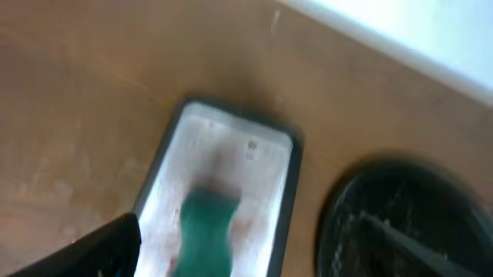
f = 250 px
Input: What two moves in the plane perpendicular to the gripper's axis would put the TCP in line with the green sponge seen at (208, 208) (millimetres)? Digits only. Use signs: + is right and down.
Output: [-50, 144]
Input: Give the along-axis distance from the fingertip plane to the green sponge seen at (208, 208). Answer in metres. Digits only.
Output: 0.171
